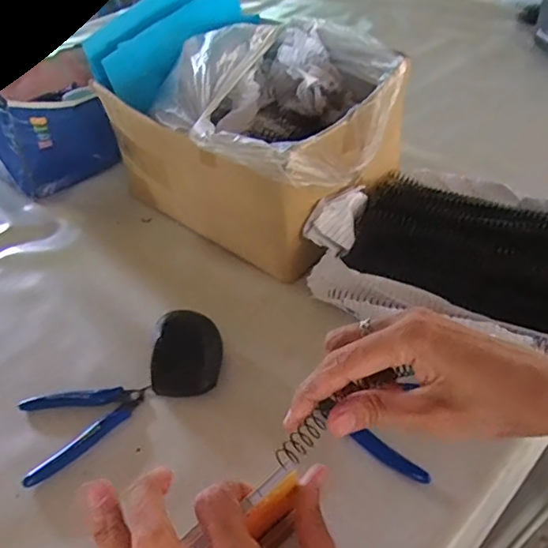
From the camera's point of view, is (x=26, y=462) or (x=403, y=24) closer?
(x=26, y=462)

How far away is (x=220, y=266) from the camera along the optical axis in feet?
1.98

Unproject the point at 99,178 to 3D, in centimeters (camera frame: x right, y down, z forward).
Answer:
(-23.5, -13.0, 73.9)

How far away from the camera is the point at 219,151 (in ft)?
1.59

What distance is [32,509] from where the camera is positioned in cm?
42.5

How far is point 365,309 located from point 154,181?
286 mm

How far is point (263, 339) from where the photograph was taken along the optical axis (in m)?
0.53

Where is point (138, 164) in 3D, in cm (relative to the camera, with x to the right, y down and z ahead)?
(-15.5, -12.5, 62.4)

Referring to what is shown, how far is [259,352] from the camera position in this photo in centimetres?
51.6

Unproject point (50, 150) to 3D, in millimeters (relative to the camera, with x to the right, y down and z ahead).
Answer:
(-278, -154, 681)

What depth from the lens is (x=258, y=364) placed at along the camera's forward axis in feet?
1.67

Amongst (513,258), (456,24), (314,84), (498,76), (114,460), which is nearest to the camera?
(114,460)

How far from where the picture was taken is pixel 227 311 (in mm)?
557

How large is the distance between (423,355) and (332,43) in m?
0.47

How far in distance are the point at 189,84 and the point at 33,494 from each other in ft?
1.31

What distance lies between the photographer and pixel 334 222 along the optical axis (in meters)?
0.55

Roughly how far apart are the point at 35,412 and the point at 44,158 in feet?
1.12

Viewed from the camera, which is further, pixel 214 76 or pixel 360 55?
pixel 360 55

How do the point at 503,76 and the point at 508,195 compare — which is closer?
the point at 508,195

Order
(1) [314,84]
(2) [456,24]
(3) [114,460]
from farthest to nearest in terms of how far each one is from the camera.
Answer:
(2) [456,24], (1) [314,84], (3) [114,460]

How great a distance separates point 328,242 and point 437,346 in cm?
28.2

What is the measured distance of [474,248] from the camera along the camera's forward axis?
52.1 centimetres

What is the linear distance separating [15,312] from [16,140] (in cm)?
22.5
